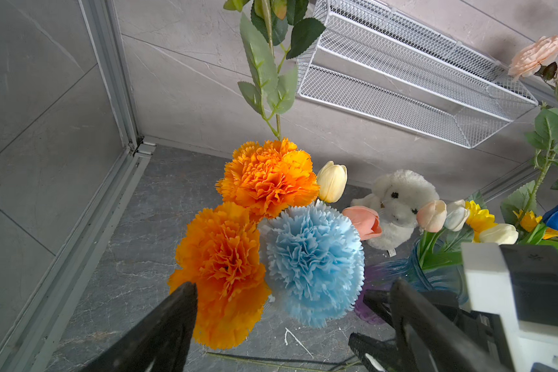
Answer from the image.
grip width for the pale blue carnation: 62 mm.
depth reading for the pale blue carnation: 130 mm.
